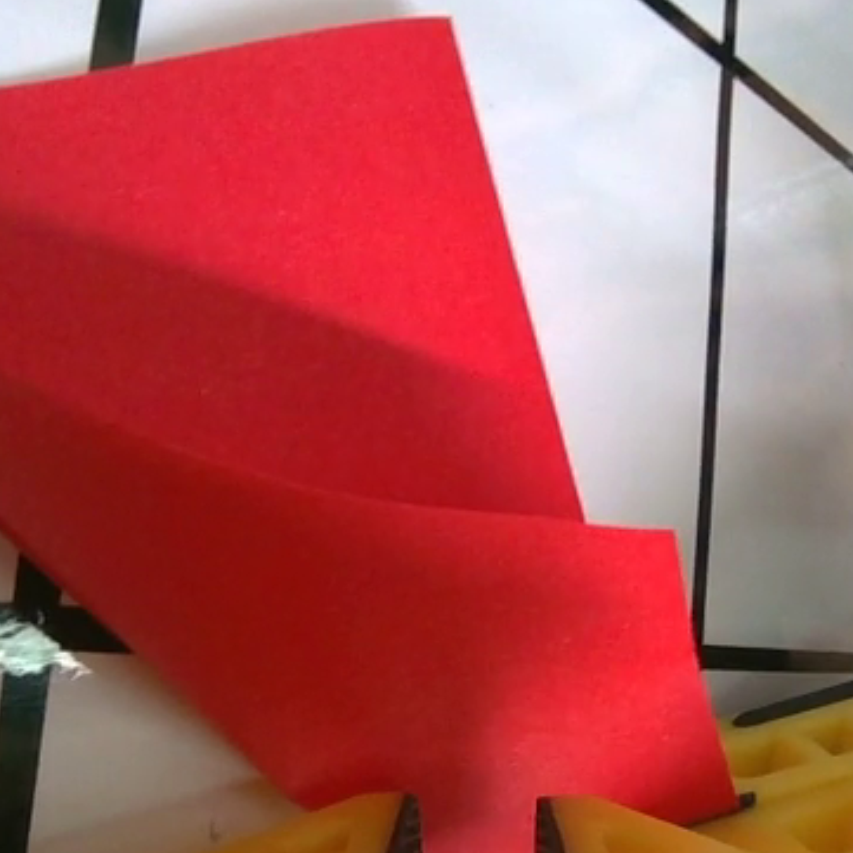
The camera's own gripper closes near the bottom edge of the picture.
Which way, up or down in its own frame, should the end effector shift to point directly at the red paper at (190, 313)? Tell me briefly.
It's up.

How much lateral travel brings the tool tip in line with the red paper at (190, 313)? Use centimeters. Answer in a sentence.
The left-right offset of the red paper at (190, 313) with respect to the end effector is 2.7 centimeters to the left.

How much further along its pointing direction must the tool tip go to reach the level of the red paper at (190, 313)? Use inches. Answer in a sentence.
Moving straight along its axis, the tool tip reaches the level of the red paper at (190, 313) after 0.7 inches.

